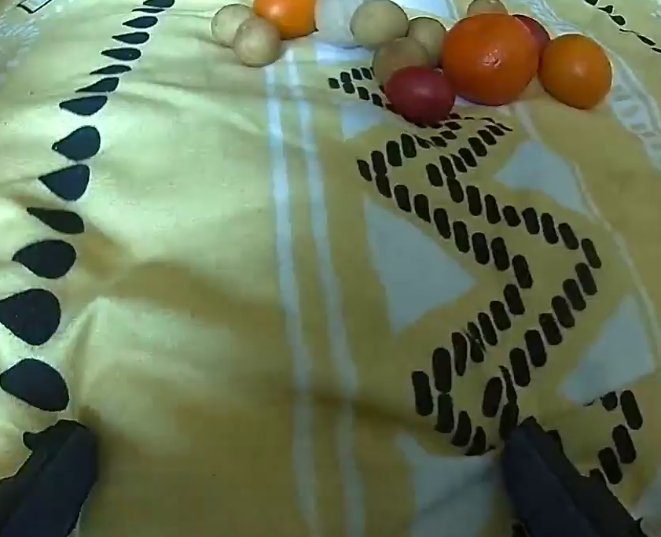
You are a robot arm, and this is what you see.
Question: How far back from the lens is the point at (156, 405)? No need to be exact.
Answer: 11 centimeters.

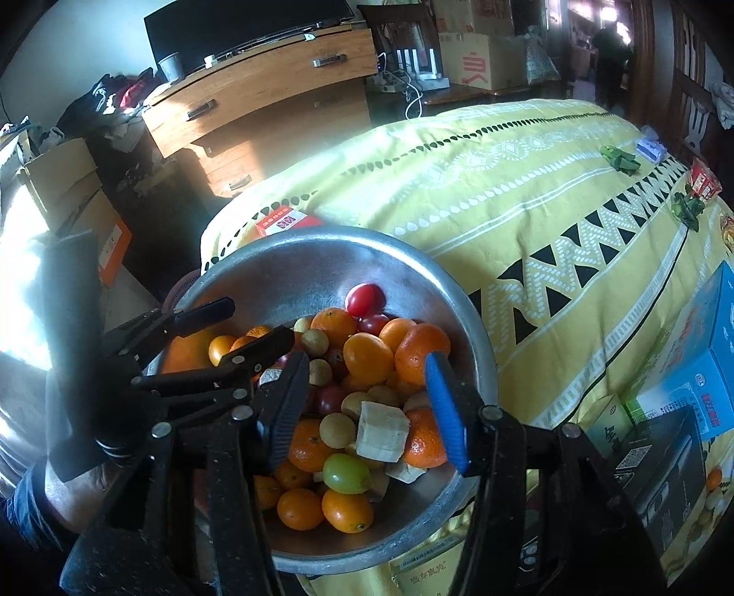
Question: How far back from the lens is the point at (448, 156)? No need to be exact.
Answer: 45 centimeters.

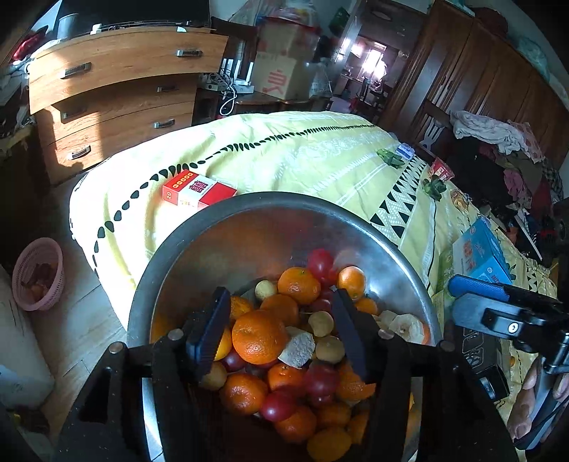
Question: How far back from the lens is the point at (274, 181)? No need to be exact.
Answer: 37 centimeters.

